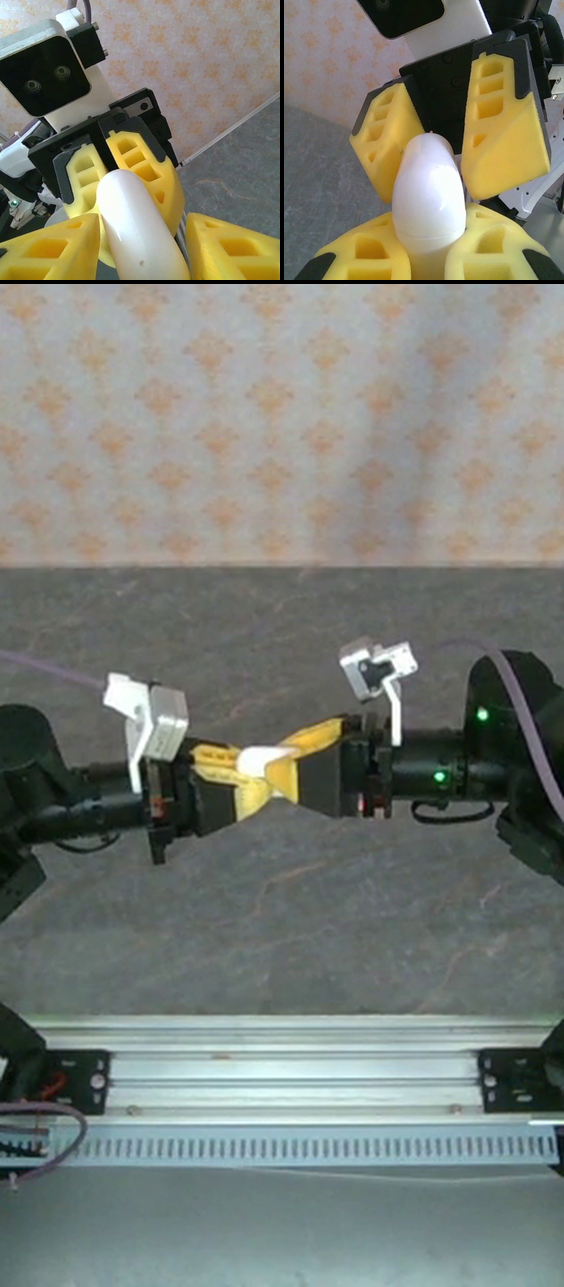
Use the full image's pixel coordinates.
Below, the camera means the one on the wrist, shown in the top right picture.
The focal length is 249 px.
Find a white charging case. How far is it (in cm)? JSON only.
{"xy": [430, 191], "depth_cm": 6.5}
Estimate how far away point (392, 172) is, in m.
0.104
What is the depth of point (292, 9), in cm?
72.1
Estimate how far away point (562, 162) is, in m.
0.423
